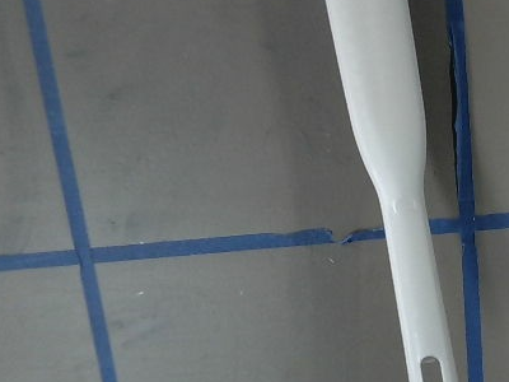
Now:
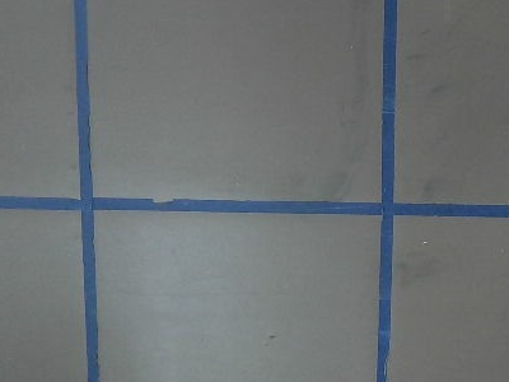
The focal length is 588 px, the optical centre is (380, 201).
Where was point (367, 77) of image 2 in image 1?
[19, 88]
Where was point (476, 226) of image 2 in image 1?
[202, 265]
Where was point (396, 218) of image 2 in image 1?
[98, 266]
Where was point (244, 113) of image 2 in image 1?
out of view
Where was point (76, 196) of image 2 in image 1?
out of view
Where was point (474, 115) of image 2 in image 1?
[170, 123]
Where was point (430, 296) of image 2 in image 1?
[161, 356]
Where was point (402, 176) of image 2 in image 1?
[94, 212]
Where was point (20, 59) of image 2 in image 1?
out of view
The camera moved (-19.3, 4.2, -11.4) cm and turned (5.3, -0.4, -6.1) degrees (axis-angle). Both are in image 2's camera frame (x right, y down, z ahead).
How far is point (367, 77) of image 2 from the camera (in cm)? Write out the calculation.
Match in image 1: (19, 88)
Lens distortion: small
Without the rotation = (19, 88) rotated by (-5.3, 0.4, 6.1) degrees = (41, 107)
Shift in x = 41 - 367 = -326 px
Pixels from centre = 41 - 380 = -339 px
Depth = (focal length · move right - pixels from centre · move ahead) / shift = (588 · (-19.3) - (-339) · (-11.4)) / (-326) = (-11348.4 - 3864.6) / (-326) = -15213 / (-326) = 46.7 cm
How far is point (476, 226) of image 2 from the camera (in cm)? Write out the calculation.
Match in image 1: (202, 265)
Lens distortion: small
Without the rotation = (202, 265) rotated by (-5.3, 0.4, 6.1) degrees = (195, 301)
Shift in x = 195 - 476 = -281 px
Pixels from centre = 195 - 380 = -185 px
Depth = (focal length · move right - pixels from centre · move ahead) / shift = (588 · (-19.3) - (-185) · (-11.4)) / (-281) = (-11348.4 - 2109) / (-281) = -13457.4 / (-281) = 47.9 cm
